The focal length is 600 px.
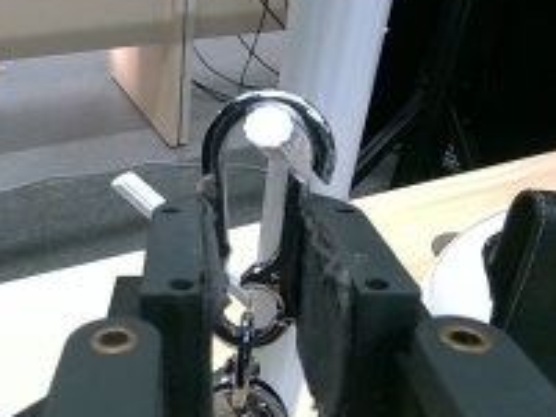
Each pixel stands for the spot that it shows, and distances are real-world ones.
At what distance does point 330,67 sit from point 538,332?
0.173 meters

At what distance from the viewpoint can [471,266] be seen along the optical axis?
26.0cm

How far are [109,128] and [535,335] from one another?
1.774 meters

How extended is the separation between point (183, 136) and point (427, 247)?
4.854 ft

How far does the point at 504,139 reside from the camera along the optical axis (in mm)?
1398

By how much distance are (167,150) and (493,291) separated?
5.351ft

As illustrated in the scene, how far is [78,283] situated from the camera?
363mm

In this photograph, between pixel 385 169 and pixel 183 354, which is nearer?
pixel 183 354

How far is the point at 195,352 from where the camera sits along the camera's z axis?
7.8 cm

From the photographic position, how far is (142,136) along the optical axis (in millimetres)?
1862

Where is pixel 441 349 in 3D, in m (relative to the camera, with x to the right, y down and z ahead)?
(0.018, 0.016, 0.071)

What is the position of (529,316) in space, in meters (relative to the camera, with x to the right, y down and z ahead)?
(0.095, 0.041, 0.242)

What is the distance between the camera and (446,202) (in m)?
0.504

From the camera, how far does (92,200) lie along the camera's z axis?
4.982ft

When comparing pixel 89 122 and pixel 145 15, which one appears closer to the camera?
pixel 145 15

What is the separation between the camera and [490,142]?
143.0 cm

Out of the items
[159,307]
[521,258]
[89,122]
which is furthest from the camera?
[89,122]

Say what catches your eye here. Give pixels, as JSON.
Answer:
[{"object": "silver carabiner", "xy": [264, 167]}]
